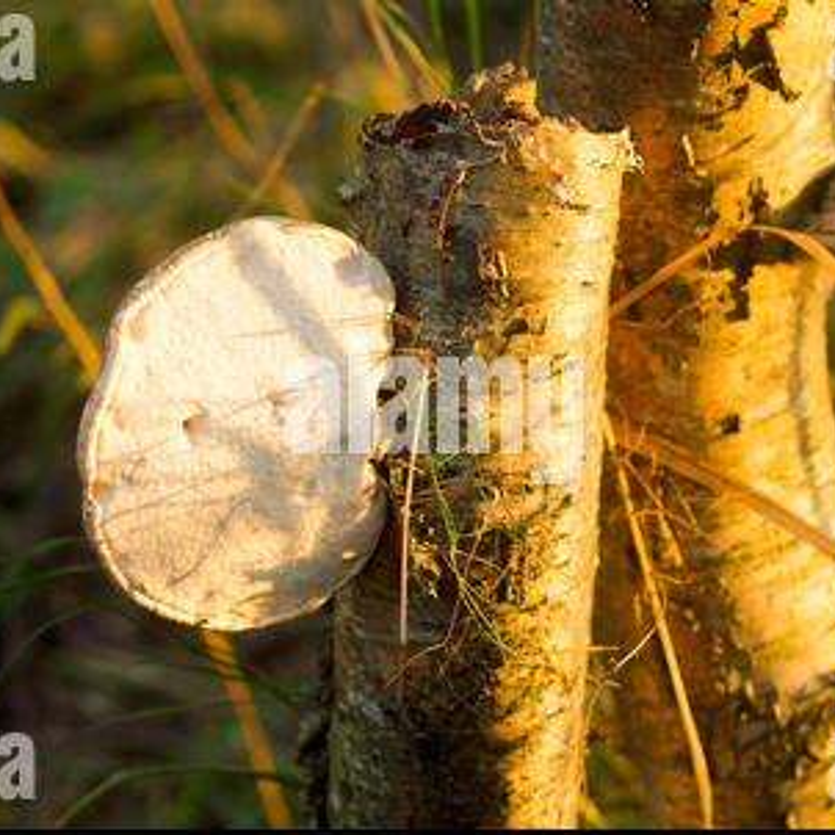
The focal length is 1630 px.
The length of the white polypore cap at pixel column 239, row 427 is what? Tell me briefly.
Around 12.3 cm, longest side.

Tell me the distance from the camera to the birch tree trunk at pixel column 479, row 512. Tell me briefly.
I'd say 50.7 cm.

